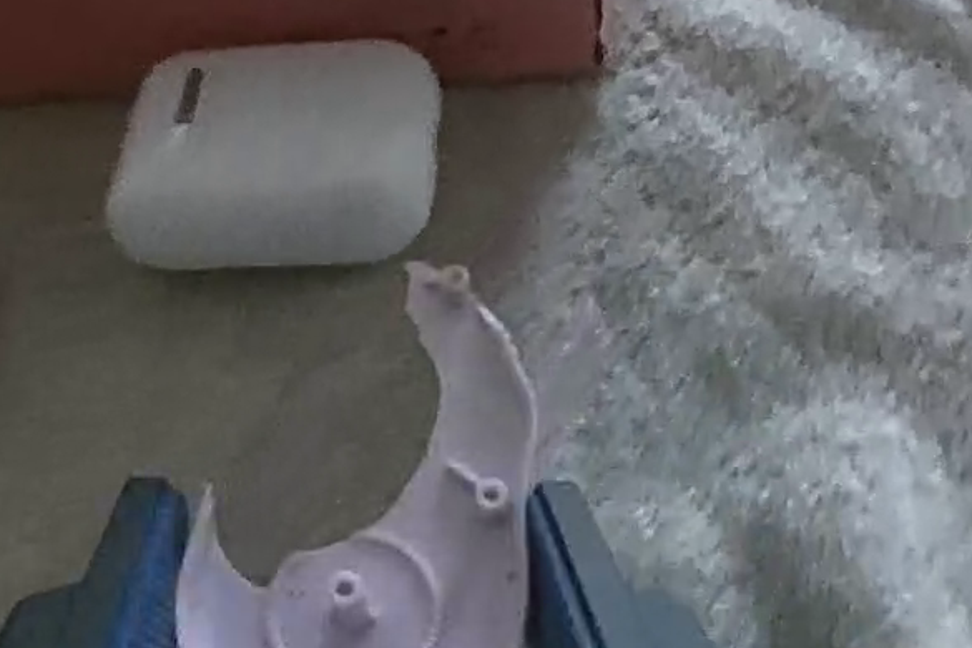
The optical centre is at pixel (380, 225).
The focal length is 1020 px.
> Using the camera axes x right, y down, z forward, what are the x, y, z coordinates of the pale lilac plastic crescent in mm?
(5, 42, 113)
